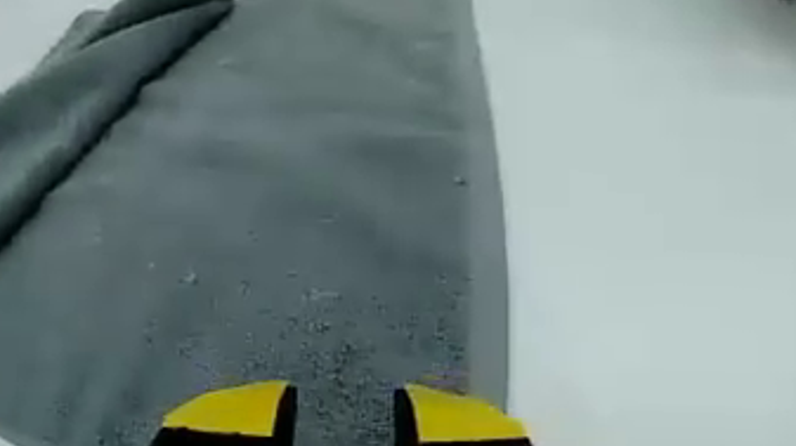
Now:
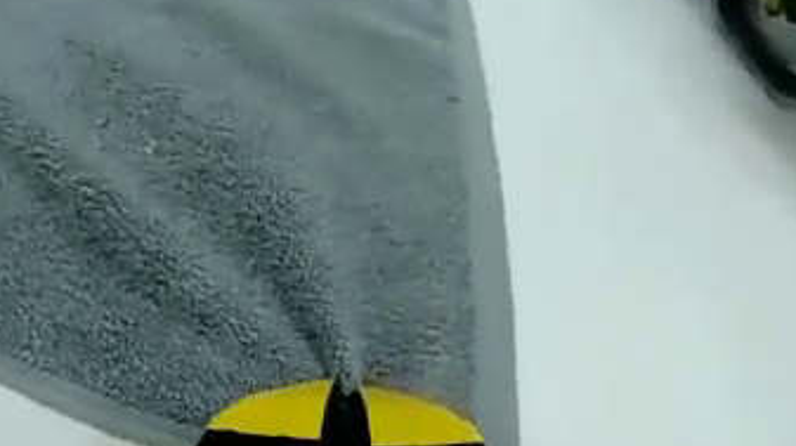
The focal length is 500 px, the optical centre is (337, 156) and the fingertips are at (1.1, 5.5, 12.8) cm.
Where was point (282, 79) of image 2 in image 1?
[333, 208]
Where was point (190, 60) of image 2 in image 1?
[262, 213]
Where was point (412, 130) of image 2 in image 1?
[434, 223]
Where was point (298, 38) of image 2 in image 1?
[333, 166]
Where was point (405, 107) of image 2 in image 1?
[430, 205]
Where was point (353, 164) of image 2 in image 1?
[388, 275]
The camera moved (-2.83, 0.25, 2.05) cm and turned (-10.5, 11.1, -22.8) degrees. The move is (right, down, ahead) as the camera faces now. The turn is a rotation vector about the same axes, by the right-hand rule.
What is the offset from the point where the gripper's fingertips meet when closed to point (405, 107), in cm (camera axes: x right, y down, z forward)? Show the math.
Match in image 1: (430, 205)
Lens distortion: small
Without the rotation = (430, 205) rotated by (10.5, -11.1, 22.8) degrees = (326, 128)
Disparity in x = 326 - 405 = -79 px
Pixels from centre = 326 - 337 = -11 px
Depth = (focal length * move right - pixels from centre * move ahead) / disparity = (500 * (-2.83) - (-11) * 2.05) / (-79) = (-1415 - (-22.55)) / (-79) = -1392.45 / (-79) = 17.6 cm
Right of the camera = (x - centre x) * depth / focal length = (405 - 337) * 17.6 / 500 = 2.4 cm
Down from the camera = (y - centre y) * depth / focal length = (107 - 156) * 17.6 / 500 = -1.7 cm
From the fingertips = (right, down, depth) - fingertips = (2.4, -1.7, 17.6) - (1.1, 5.5, 12.8) = (1.3, -7.2, 4.8) cm
Would the fingertips close on that exact spot? no
